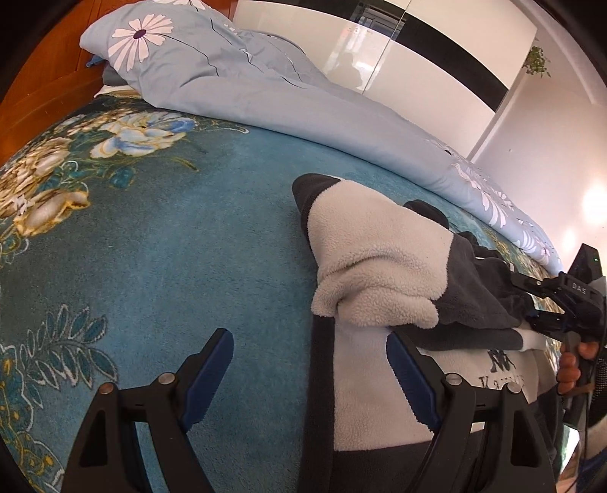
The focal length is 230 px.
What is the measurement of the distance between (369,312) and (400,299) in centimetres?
1.8

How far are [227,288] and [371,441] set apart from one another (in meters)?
0.140

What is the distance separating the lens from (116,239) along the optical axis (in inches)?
5.85

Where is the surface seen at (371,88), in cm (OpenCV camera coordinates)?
(44.3, -124.1, 122.6)

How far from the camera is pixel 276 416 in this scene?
11.6cm

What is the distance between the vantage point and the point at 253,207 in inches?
8.90

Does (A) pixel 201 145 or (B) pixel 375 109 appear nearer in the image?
(A) pixel 201 145

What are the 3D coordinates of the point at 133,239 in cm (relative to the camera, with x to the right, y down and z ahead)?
(-14.6, -2.3, 15.5)

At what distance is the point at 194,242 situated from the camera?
0.176m

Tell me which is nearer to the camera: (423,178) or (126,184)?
(126,184)

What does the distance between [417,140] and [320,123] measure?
1.184ft

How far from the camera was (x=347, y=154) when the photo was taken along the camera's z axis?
408mm

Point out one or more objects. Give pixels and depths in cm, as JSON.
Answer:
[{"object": "rolled pale blue duvet", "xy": [285, 99], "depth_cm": 36.7}, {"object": "teal flowered blanket", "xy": [171, 247], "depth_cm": 16.5}]

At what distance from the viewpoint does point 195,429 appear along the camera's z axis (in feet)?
0.311

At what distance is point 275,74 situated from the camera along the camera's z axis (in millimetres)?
492

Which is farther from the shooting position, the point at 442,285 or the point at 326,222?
the point at 326,222

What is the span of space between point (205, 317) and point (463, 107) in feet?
6.808

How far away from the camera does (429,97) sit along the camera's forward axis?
46.90 inches
